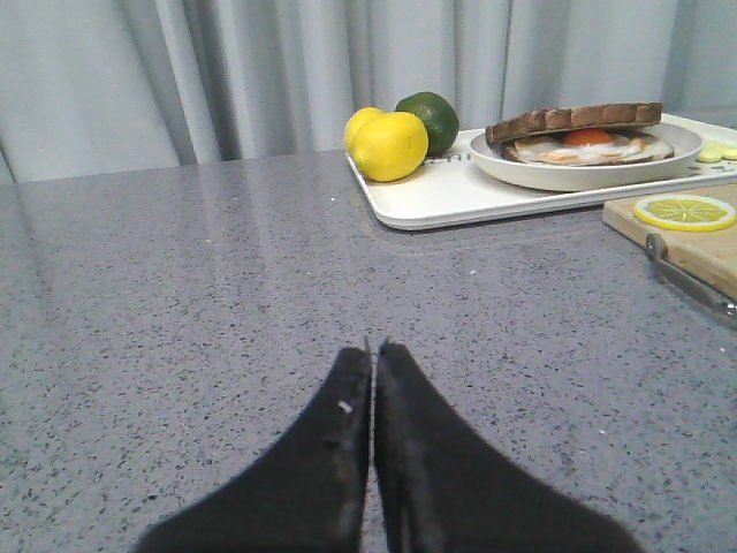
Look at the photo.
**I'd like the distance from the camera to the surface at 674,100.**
0.779 m or so.

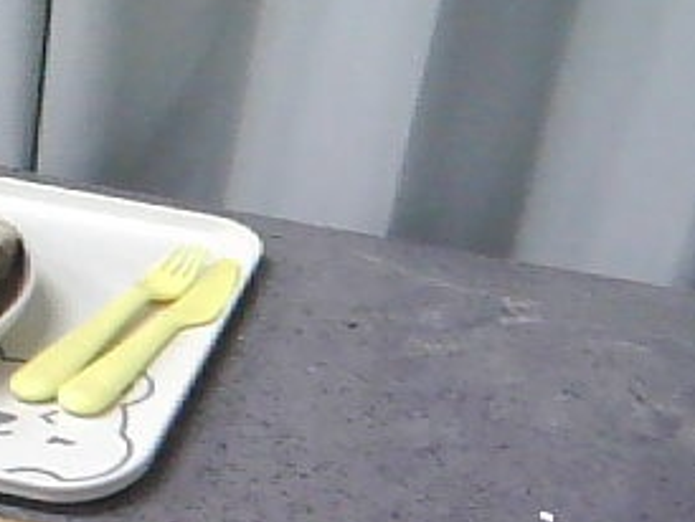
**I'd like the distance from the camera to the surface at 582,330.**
0.657 m or so.

